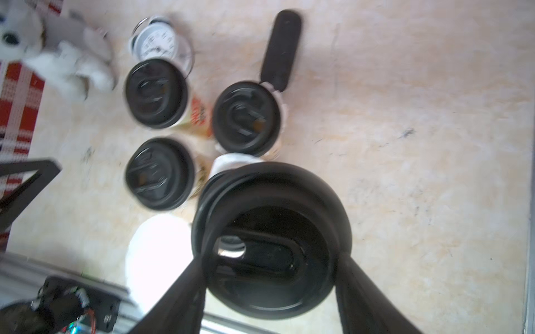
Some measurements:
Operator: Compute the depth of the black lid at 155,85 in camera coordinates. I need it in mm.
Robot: approx. 245 millimetres
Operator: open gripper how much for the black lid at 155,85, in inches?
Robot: approx. 3 inches
